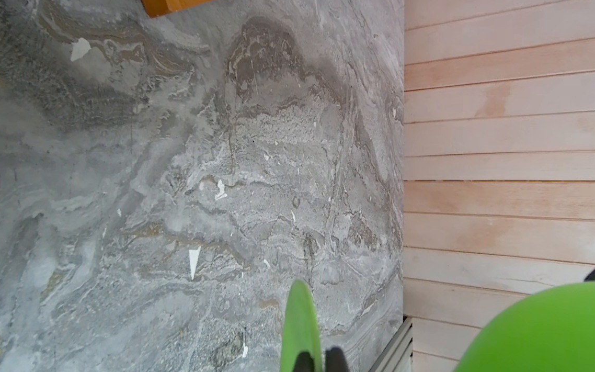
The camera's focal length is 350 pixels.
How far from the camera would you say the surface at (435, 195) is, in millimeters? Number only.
720

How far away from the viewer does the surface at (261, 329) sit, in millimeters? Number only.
300

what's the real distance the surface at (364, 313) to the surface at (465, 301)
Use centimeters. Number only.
32.1

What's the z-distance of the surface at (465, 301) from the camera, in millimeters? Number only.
705

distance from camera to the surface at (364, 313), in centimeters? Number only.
50.5

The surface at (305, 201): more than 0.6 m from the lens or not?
No.

